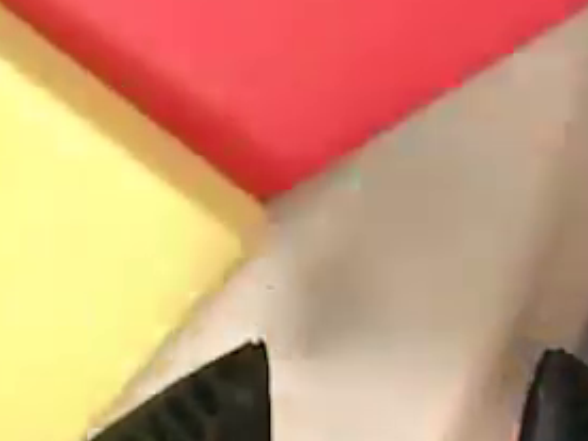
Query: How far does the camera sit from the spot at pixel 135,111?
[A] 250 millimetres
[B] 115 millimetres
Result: B
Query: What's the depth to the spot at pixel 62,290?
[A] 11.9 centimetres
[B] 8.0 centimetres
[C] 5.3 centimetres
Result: A
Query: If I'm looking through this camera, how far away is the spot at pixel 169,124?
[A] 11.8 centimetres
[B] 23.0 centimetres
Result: A
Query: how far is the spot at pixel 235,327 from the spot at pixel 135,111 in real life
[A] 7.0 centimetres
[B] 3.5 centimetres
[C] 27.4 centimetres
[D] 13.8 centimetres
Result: B
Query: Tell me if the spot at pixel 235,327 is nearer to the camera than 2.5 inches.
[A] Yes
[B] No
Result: B
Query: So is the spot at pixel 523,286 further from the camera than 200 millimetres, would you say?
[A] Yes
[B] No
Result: B
